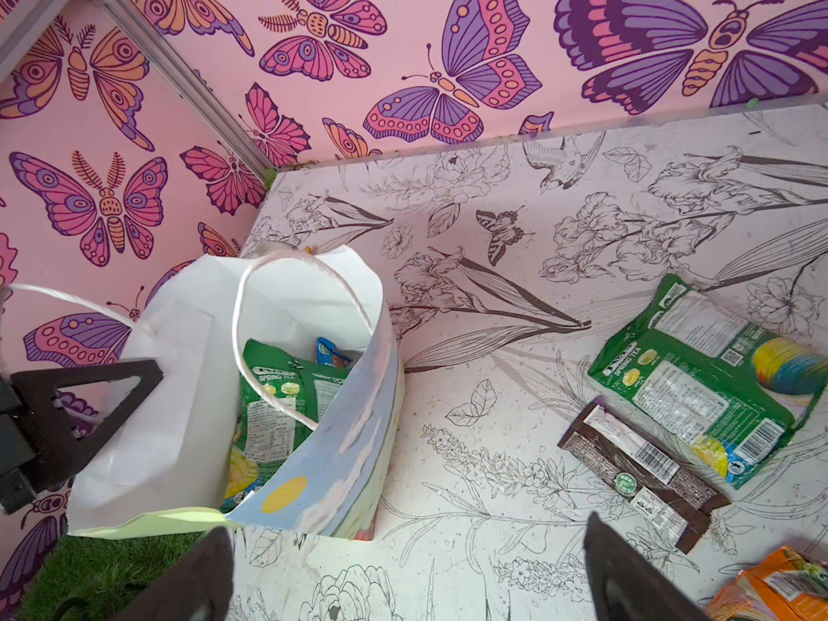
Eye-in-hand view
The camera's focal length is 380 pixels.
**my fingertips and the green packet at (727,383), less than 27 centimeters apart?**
no

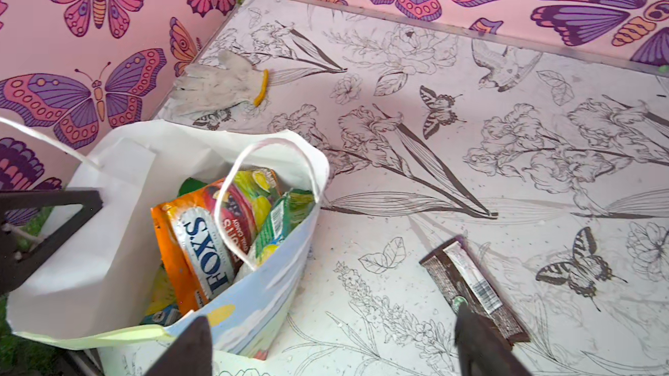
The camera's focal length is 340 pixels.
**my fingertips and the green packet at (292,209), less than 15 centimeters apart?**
no

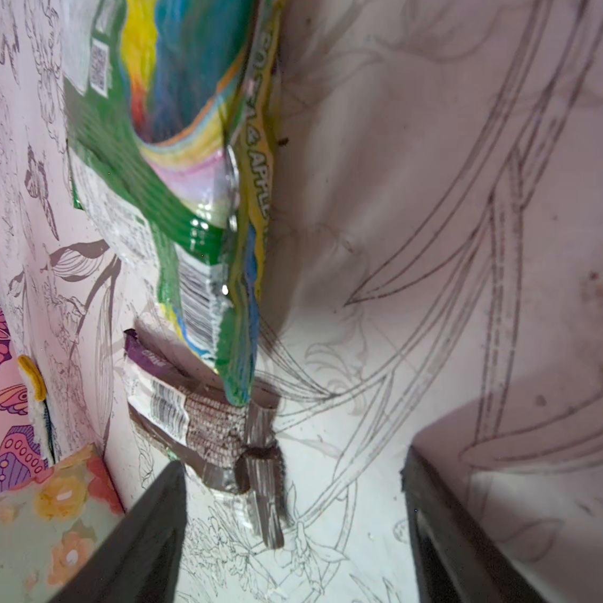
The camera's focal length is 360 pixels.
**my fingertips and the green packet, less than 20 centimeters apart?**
yes

